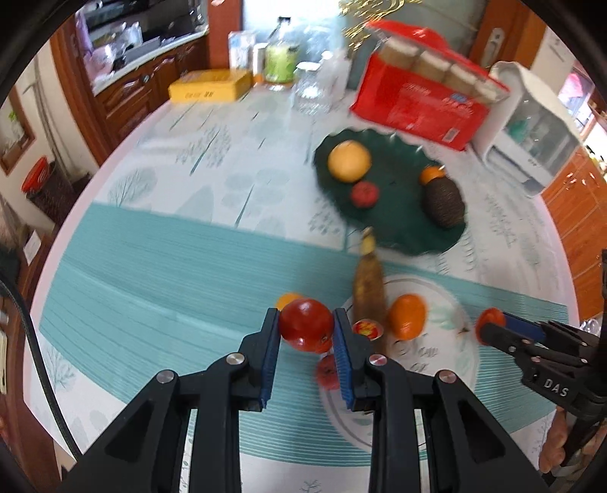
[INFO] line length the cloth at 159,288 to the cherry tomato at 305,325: 7.5 in.
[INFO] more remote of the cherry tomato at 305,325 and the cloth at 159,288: The cloth.
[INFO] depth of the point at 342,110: 16.8 in.
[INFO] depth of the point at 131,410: 1.8 in.
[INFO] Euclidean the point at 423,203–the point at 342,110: 11.3 in.
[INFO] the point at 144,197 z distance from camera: 10.7 in.
